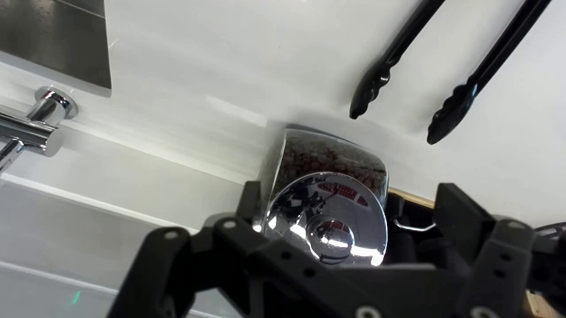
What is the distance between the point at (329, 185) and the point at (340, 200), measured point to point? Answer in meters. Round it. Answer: 0.02 m
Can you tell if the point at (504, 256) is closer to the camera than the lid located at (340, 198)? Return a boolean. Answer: True
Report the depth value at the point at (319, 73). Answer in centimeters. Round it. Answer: 37 cm
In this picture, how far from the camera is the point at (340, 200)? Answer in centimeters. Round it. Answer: 32 cm
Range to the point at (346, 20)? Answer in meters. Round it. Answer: 0.32 m
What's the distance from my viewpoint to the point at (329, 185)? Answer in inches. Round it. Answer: 13 in
